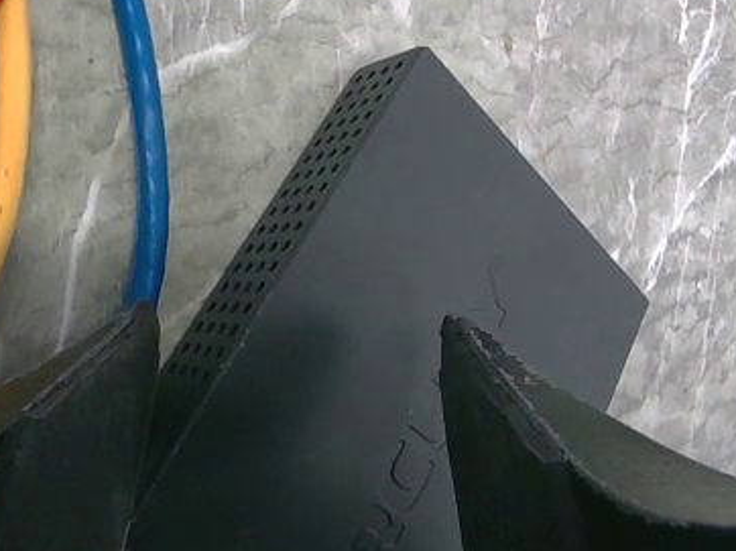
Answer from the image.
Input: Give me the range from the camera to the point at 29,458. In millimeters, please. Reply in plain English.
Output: The point at 29,458 lies at roughly 87mm from the camera.
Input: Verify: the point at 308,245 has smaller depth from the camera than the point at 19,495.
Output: Nope.
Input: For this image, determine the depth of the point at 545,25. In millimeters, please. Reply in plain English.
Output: In camera coordinates, the point at 545,25 has a depth of 236mm.
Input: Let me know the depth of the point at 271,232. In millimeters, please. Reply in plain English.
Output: Relative to the camera, the point at 271,232 sits at a depth of 164mm.
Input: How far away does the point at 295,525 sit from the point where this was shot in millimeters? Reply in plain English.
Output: In camera coordinates, the point at 295,525 has a depth of 152mm.
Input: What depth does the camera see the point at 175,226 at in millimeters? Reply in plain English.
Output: The image puts the point at 175,226 at a depth of 164mm.
